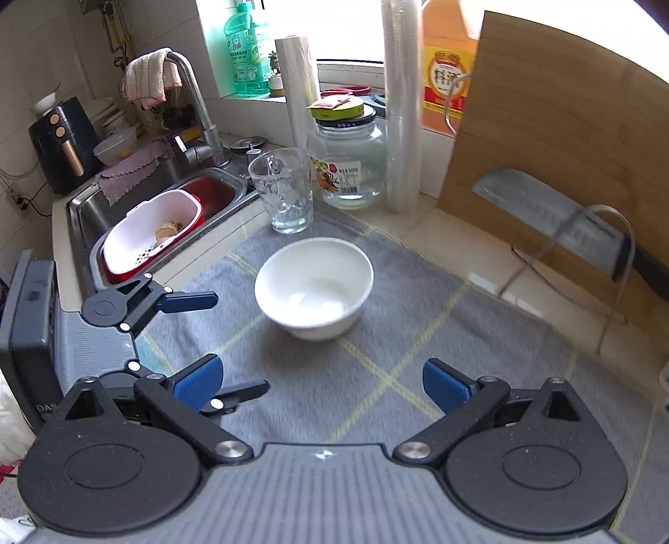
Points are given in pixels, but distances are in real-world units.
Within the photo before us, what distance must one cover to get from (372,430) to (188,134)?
0.843m

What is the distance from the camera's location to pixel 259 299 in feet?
0.909

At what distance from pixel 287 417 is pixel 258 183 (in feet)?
0.858

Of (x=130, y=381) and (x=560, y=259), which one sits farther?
(x=560, y=259)

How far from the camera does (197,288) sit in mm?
366

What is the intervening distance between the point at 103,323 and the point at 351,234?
303 millimetres

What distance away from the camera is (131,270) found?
1.396 ft

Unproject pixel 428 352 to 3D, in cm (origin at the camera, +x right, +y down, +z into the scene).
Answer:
(10.0, 6.6, 27.9)

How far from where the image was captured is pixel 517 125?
238 mm

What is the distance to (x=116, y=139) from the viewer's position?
735 millimetres

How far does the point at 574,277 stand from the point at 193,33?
88.0cm

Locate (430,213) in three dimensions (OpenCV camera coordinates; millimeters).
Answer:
(152, -96, 418)

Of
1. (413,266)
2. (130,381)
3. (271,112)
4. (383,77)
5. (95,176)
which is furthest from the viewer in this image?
(95,176)

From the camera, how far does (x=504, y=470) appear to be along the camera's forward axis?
0.142 feet

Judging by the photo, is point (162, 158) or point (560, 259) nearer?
point (560, 259)

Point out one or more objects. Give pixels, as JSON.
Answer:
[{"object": "sink", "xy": [137, 197]}]

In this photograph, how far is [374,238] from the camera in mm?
388

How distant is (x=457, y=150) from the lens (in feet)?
0.962
